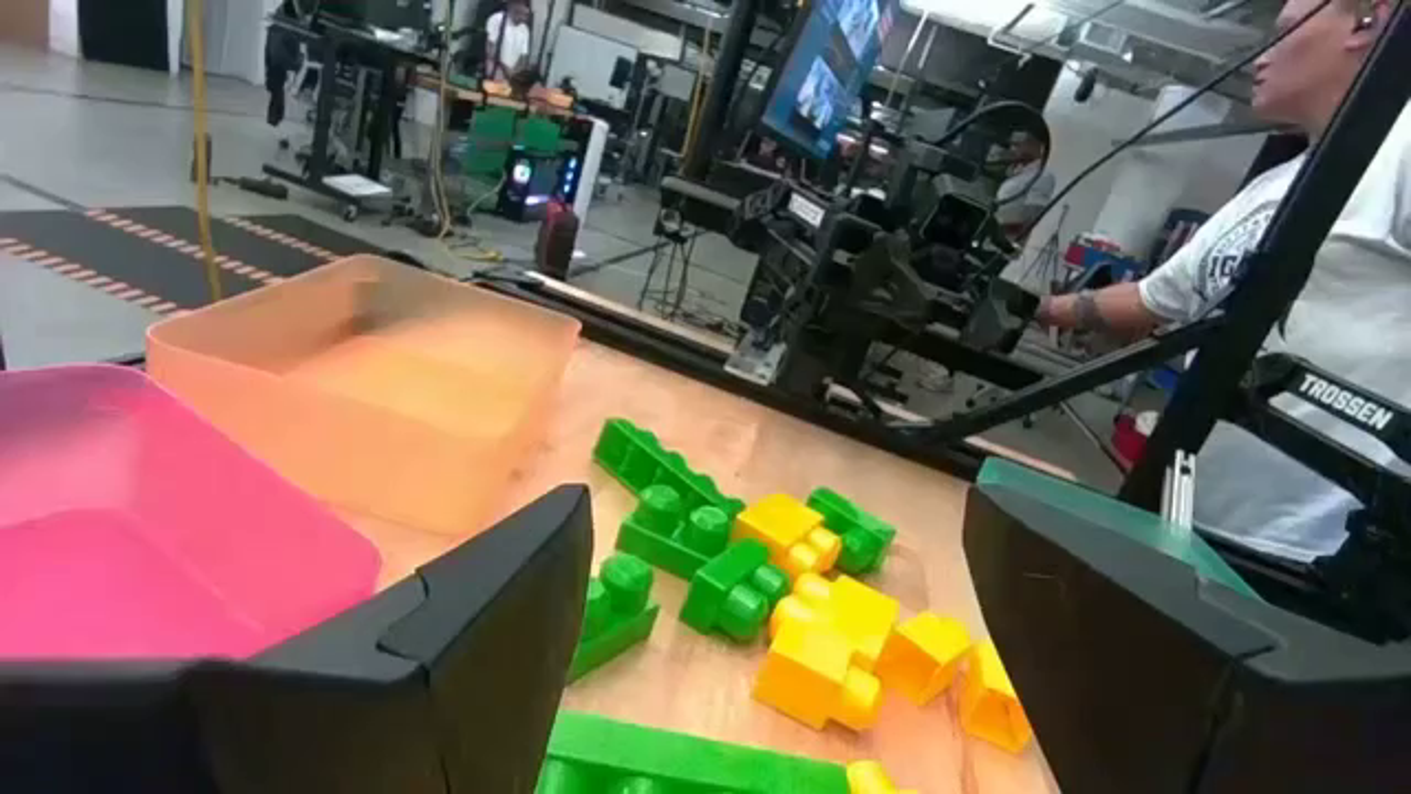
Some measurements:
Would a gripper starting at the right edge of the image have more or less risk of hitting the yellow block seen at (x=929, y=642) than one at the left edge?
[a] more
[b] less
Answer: a
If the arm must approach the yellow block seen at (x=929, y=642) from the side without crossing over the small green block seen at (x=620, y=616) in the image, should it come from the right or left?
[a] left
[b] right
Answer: b
